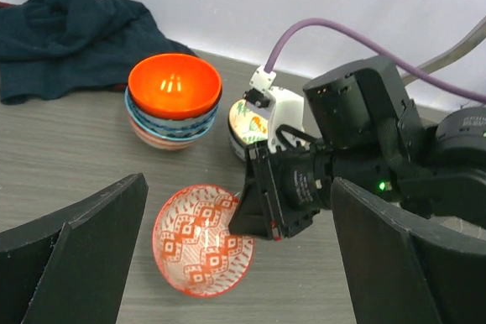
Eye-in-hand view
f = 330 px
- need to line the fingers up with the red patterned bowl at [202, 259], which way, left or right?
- Compared with the jaws, the red patterned bowl at [202, 259] is off to the left.
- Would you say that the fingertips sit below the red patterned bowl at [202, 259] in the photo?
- No.
